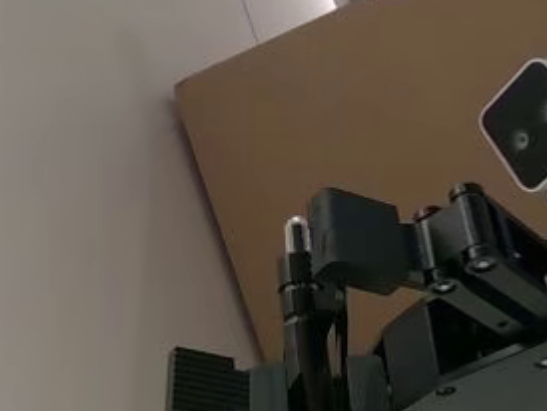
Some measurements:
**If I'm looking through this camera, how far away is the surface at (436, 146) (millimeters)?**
Roughly 909 millimeters.

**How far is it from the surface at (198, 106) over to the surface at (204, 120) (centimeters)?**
Roughly 2.1 centimeters.

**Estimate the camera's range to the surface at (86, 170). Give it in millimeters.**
Roughly 850 millimeters.

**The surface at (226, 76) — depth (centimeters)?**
Roughly 101.0 centimeters.

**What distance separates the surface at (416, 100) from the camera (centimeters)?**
Roughly 91.3 centimeters.

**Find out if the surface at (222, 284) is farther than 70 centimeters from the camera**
Yes.

